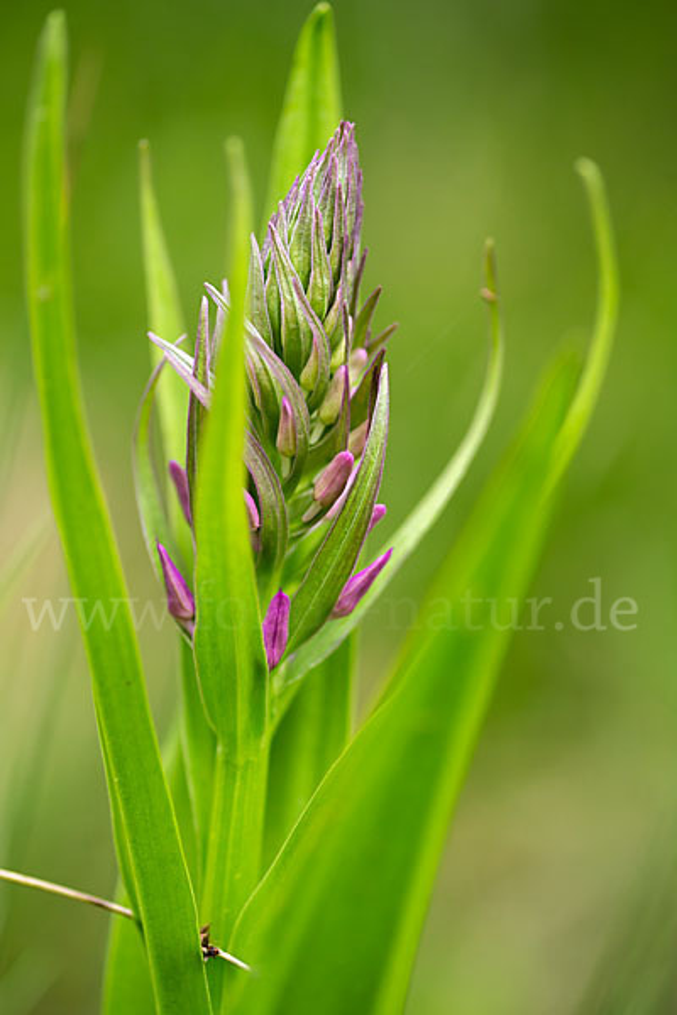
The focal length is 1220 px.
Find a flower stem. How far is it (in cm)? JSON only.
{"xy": [234, 836], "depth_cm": 13.1}
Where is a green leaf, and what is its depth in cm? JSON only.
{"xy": [100, 569], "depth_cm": 11.2}
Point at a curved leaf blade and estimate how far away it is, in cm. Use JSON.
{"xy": [423, 508], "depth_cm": 14.6}
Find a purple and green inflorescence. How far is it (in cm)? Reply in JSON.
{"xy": [298, 396], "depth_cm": 12.6}
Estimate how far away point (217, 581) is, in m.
0.117
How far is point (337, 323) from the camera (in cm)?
12.9
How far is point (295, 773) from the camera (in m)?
0.153
